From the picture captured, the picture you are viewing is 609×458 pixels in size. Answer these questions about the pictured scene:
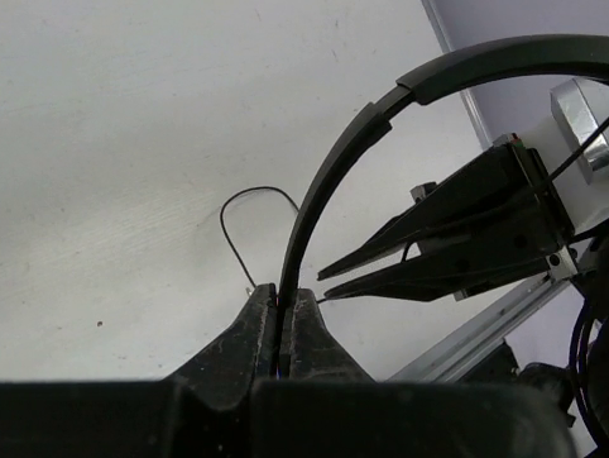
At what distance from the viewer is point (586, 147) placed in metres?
0.206

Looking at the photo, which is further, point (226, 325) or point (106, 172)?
point (226, 325)

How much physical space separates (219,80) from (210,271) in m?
0.199

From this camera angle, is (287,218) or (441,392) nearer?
(441,392)

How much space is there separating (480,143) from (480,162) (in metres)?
0.486

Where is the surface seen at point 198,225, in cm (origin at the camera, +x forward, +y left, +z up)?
(48.0, 10.2, 0.3)

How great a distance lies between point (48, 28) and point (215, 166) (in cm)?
19.0

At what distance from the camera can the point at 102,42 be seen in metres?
0.465

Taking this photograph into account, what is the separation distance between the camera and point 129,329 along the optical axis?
43.2 cm

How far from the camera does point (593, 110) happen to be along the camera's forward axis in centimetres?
20.5

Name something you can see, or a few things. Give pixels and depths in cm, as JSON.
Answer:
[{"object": "thin headband", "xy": [340, 175], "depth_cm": 11.9}]

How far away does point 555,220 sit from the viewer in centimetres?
24.0

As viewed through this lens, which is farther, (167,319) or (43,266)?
(167,319)

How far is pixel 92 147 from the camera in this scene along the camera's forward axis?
0.444 m

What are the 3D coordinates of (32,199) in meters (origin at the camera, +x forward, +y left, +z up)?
(0.412, 0.227, 0.025)

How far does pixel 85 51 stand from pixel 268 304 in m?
0.424

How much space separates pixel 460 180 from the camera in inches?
10.19

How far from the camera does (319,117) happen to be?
0.573 meters
